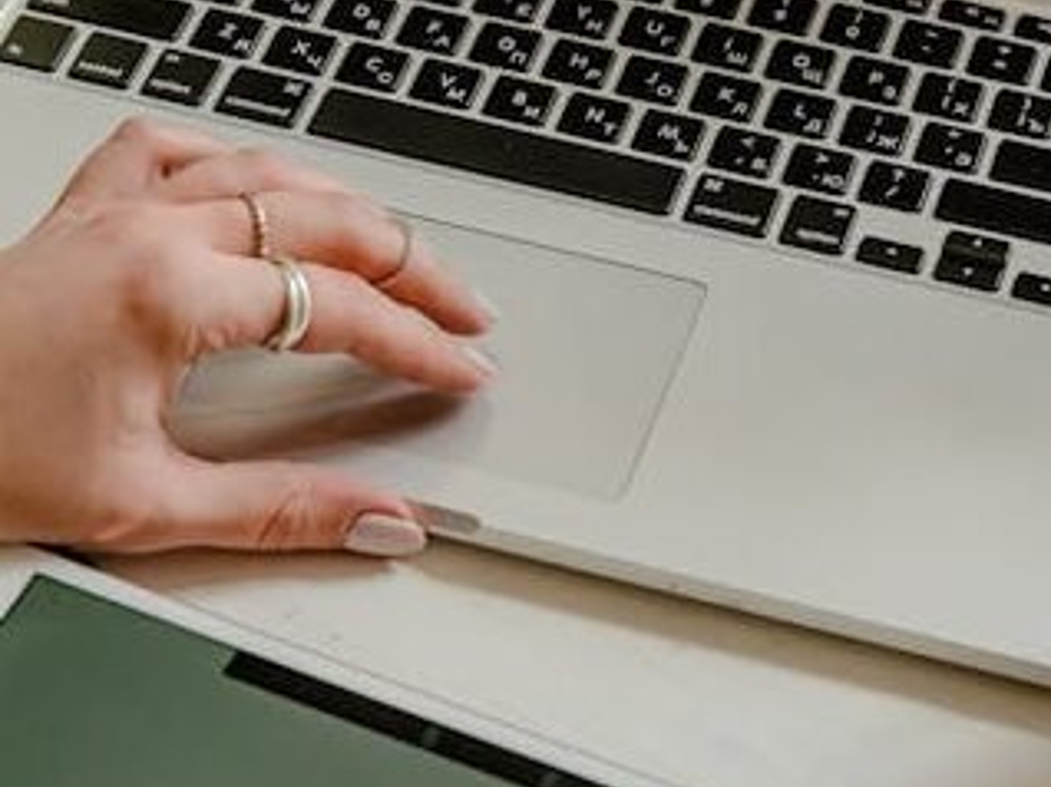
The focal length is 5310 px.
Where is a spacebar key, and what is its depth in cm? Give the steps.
Pixel: (497, 150)
Edge pixels: (315, 110), (675, 190)
Span in the image = sqrt((675 - 315)^2 + (190 - 110)^2) = 369 px
Real span ≈ 8.9 cm
Depth = focal length * real span / span in the image = 5310 * 8.9 / 369 = 128.1 cm
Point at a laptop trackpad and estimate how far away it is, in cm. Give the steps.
Pixel: (513, 428)
Edge pixels: (183, 441), (685, 342)
Span in the image = sqrt((685 - 183)^2 + (441 - 342)^2) = 512 px
Real span ≈ 11.7 cm
Depth = focal length * real span / span in the image = 5310 * 11.7 / 512 = 121.3 cm
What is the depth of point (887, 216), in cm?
126.5
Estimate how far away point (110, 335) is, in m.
1.177
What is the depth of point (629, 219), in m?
1.263
